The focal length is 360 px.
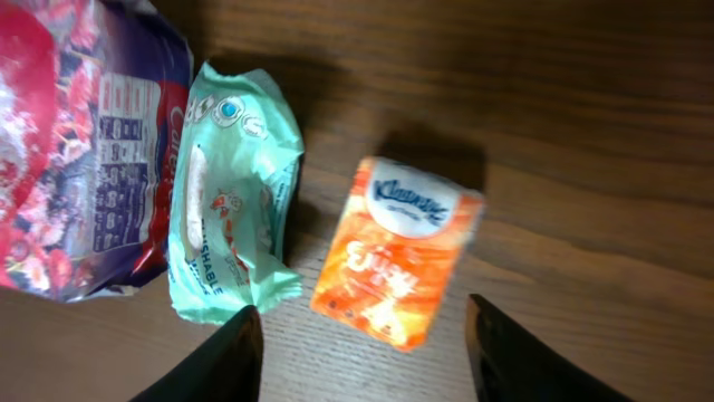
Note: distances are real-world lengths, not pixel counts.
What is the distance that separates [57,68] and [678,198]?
0.252 m

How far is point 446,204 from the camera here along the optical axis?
0.466ft

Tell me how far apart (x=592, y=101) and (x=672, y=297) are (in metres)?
0.094

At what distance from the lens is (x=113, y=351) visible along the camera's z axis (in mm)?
222

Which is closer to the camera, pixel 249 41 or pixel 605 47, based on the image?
pixel 605 47

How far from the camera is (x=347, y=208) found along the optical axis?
0.152m

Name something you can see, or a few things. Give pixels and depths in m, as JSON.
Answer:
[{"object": "small orange tissue pack", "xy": [396, 256], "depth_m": 0.147}, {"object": "mint wipes pack", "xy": [232, 225], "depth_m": 0.153}]

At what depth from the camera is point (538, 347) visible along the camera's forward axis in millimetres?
66

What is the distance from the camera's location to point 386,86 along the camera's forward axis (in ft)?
0.552

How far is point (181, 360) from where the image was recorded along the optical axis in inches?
8.39

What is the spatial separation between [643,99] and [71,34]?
8.81 inches

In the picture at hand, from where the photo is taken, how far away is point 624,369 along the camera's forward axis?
166mm

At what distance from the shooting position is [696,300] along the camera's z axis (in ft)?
0.514

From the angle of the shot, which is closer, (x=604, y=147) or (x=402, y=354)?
(x=604, y=147)

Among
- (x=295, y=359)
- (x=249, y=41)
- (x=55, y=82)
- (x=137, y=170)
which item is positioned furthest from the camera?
(x=295, y=359)

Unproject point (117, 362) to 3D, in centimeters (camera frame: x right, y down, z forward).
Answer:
(-14.6, 10.1, 22.2)

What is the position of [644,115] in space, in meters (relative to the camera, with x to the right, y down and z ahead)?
(0.122, -0.035, 0.150)
